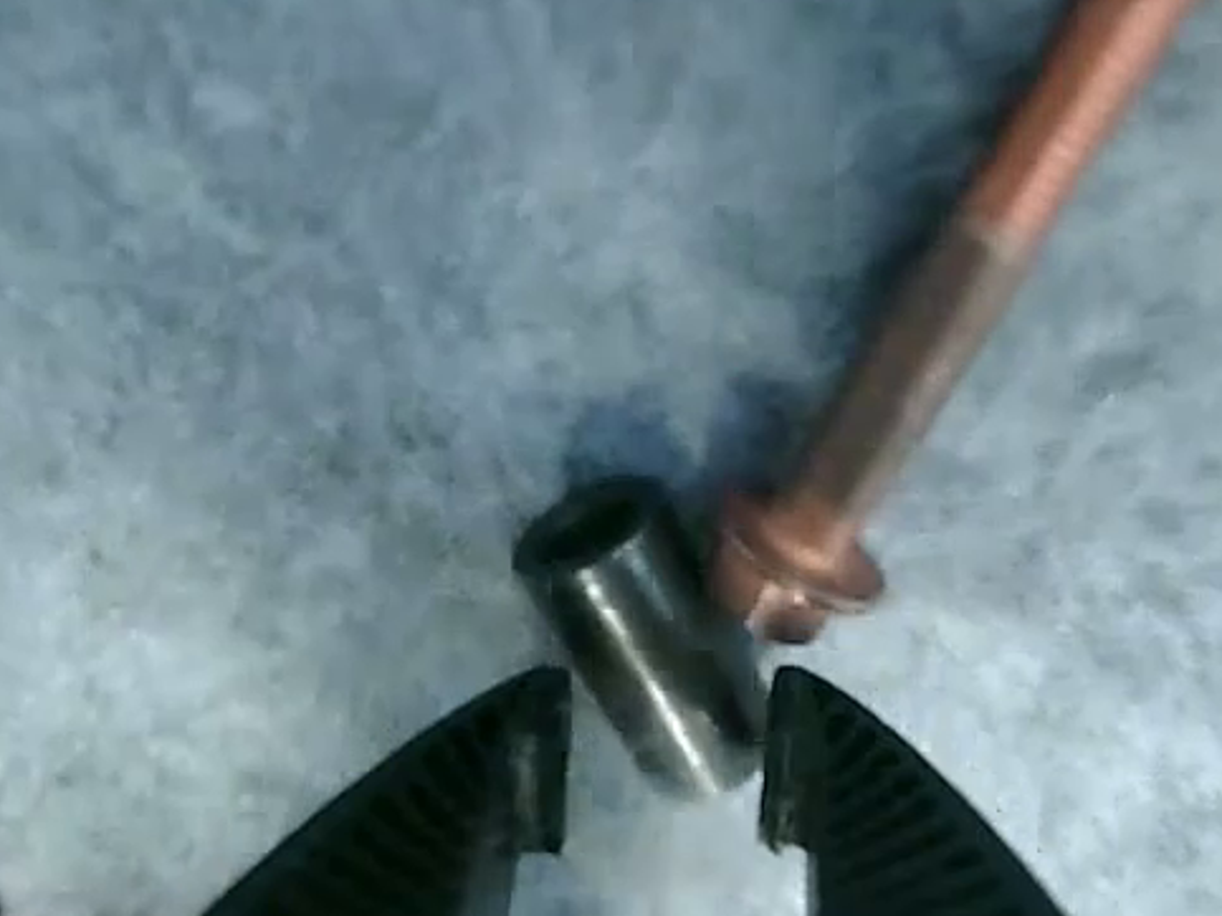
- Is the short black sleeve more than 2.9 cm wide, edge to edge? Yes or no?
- No.
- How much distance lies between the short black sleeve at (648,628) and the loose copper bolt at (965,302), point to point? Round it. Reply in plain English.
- The 3D distance between the short black sleeve and the loose copper bolt comes to 5 cm.
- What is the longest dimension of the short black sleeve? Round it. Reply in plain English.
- The real-world length of the short black sleeve comes to approximately 4 cm.
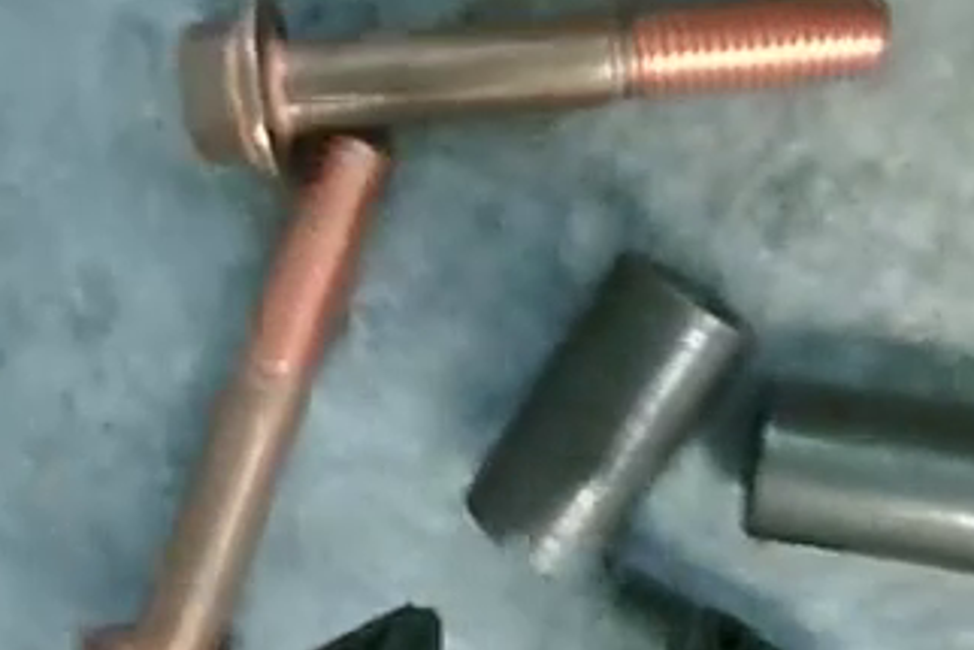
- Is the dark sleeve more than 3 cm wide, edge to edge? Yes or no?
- No.
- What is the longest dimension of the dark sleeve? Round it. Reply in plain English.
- The real-world length of the dark sleeve comes to approximately 3 cm.
